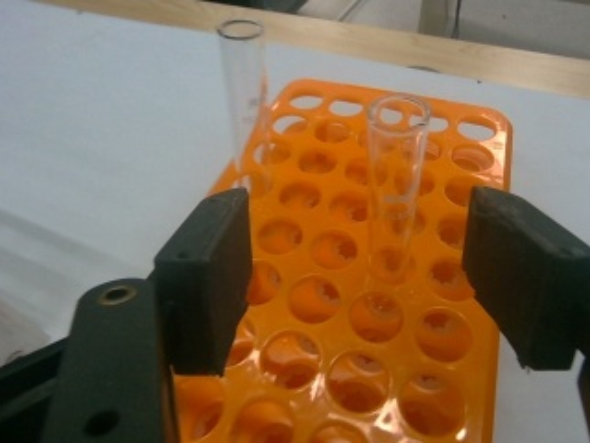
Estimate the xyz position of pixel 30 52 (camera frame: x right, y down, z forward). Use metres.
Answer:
(-0.237, -0.152, 0.380)

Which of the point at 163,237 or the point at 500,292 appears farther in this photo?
the point at 163,237

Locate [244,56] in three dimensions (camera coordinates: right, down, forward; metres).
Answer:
(-0.016, -0.054, 0.132)

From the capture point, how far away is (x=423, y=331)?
13.1cm

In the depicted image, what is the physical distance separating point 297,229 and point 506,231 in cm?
9.4

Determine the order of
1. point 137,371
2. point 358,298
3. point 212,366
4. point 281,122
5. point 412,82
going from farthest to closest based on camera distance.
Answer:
point 412,82 → point 281,122 → point 358,298 → point 212,366 → point 137,371

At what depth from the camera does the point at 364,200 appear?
17.0cm

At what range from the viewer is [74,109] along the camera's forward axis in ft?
1.039

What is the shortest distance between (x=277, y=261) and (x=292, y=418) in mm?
56

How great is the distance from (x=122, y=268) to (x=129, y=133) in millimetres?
117

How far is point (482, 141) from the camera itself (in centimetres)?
18.6

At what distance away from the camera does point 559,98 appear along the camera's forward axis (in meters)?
0.282

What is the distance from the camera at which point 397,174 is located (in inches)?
4.14

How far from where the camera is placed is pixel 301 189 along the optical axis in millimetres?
178

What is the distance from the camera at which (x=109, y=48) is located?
0.376 metres

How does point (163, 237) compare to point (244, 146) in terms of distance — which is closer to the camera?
point (244, 146)

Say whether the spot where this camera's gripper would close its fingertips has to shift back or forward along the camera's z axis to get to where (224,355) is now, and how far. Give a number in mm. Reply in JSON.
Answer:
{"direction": "back", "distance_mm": 28}

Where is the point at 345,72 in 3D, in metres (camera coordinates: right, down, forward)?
(0.042, -0.120, 0.322)

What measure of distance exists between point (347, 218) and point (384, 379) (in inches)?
2.61

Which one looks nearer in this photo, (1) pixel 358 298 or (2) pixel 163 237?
(1) pixel 358 298

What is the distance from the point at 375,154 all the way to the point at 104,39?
380 millimetres

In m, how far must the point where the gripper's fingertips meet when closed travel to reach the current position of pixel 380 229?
0.018

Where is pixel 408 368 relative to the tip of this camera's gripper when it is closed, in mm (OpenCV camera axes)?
(17, 40, 13)

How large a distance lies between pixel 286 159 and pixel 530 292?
0.438 ft

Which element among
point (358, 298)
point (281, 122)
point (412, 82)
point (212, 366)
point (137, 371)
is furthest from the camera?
point (412, 82)

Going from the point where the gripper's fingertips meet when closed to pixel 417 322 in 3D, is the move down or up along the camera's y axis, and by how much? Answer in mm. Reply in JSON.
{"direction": "down", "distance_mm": 28}

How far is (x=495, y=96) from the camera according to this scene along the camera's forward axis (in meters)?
0.289
